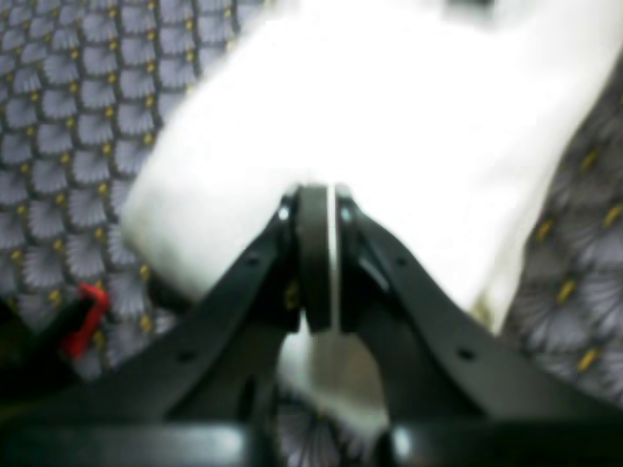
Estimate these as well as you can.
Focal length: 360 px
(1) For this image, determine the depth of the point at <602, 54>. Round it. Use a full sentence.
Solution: By my estimate, the point at <602, 54> is 6 inches from the camera.
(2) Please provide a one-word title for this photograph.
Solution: Gripping
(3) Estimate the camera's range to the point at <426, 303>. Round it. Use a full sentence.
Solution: The point at <426, 303> has a depth from the camera of 3 inches.
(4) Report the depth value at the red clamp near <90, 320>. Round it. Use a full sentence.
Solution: The distance from the camera to the red clamp near <90, 320> comes out to 7 inches.
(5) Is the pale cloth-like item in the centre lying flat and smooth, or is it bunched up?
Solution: It is bunched up and uneven rather than lying flat.
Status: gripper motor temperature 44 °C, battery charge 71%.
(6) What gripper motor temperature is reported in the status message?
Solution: 44 °C
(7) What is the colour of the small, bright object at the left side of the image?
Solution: Bright red
